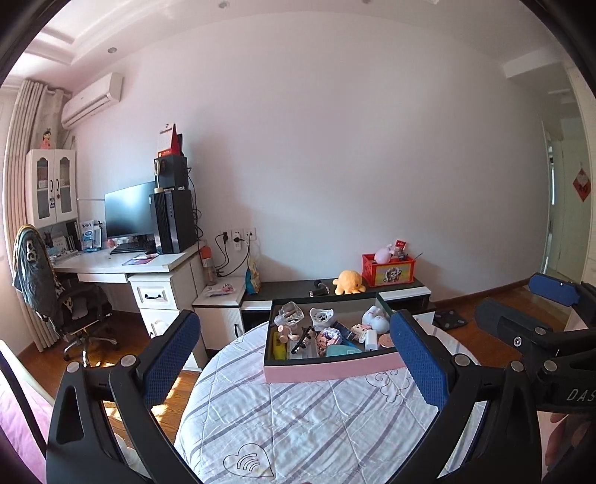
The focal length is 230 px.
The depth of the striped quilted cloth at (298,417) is 0.28 meters.
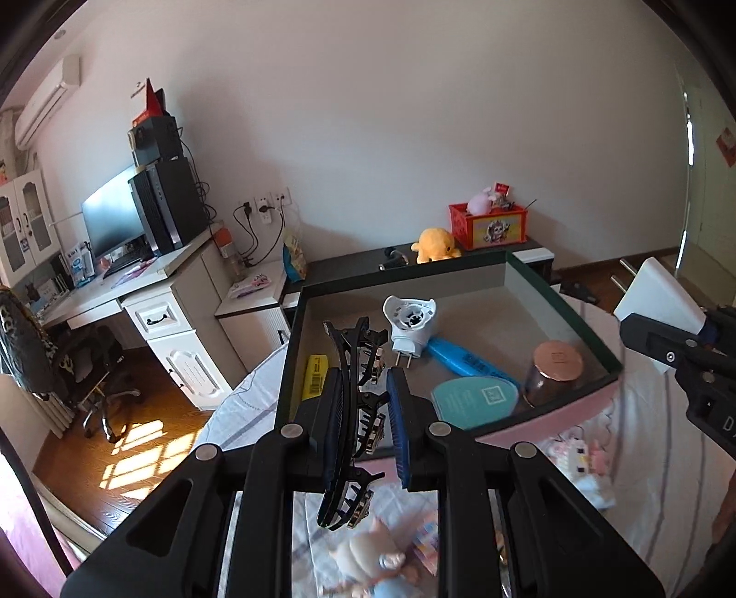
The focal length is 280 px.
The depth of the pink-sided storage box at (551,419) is 0.16 meters.
